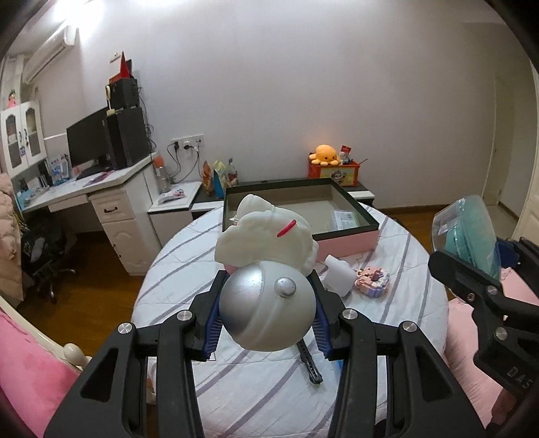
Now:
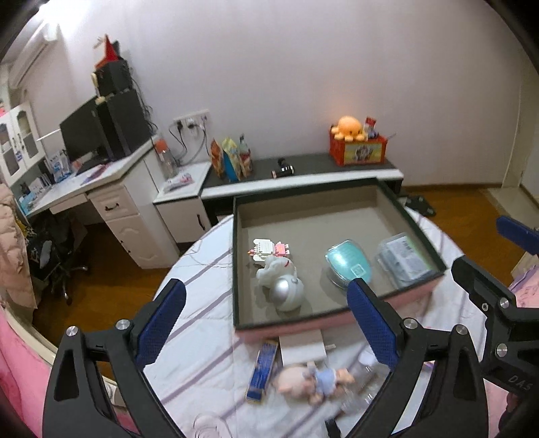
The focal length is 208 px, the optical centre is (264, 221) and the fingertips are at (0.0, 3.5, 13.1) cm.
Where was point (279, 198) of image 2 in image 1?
[257, 191]
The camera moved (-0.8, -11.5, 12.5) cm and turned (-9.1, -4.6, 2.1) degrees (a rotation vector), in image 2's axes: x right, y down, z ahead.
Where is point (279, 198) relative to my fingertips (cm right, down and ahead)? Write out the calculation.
Same point in image 1: (257, 191)
Lens distortion: small
Corrected for the turn = (257, 191) rotated by (9.1, 4.6, -2.1) degrees = (272, 156)
Shift in y = 156 - 198 = -42 px
Pixels from centre = 156 - 221 = -65 px
Depth = (focal length * move down - pixels from centre * move ahead) / shift = (208 * (-11.5) - (-65) * 12.5) / (-42) = (-2392 - (-812.5)) / (-42) = -1579.5 / (-42) = 37.6 cm
Right of the camera = (x - centre x) * depth / focal length = (279 - 264) * 37.6 / 208 = 2.7 cm
Down from the camera = (y - centre y) * depth / focal length = (198 - 221) * 37.6 / 208 = -4.2 cm
From the fingertips = (right, down, depth) - fingertips = (2.7, -4.2, 37.6) - (0.0, 3.5, 13.1) = (2.7, -7.7, 24.5) cm
Between the fingers? no
